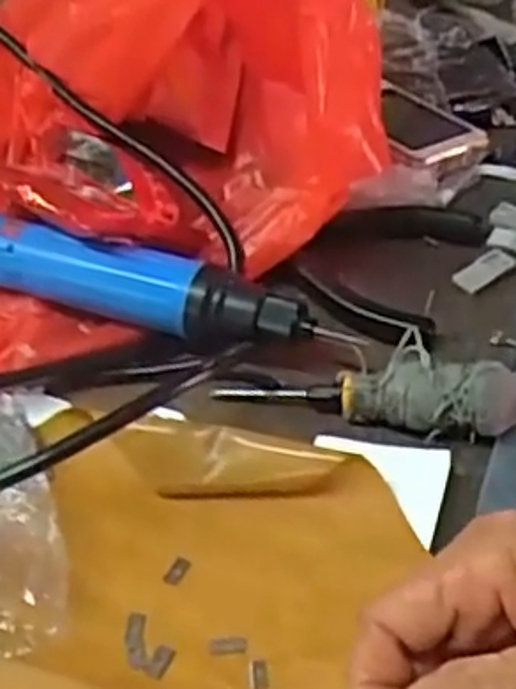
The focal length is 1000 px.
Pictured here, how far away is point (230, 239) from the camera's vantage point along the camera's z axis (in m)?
0.482

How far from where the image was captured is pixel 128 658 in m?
0.333

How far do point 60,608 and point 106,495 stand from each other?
54 millimetres

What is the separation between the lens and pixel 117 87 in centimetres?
49.4

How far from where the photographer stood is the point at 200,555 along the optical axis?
14.30 inches

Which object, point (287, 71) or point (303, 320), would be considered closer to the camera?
point (303, 320)

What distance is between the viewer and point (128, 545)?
1.213ft

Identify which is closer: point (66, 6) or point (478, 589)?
point (478, 589)

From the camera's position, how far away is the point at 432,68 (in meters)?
0.590

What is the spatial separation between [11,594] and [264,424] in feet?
0.438

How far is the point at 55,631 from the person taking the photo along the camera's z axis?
0.332 metres

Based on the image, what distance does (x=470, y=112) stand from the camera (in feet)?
1.852

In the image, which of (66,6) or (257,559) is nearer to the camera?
(257,559)

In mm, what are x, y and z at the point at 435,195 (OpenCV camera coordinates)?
(87, -73, 510)

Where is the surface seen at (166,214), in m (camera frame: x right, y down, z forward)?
(-0.042, -0.059, 0.462)

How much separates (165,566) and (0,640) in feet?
0.218

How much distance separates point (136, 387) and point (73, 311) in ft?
0.188

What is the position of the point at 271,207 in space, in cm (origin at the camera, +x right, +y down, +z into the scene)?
(0.6, -6.5, 48.5)

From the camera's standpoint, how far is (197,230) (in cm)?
48.5

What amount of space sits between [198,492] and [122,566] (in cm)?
4.1

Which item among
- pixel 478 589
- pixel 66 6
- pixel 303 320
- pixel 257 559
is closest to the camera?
pixel 478 589

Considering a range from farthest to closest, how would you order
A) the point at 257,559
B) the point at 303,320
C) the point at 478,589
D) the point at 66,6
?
the point at 66,6 > the point at 303,320 > the point at 257,559 > the point at 478,589
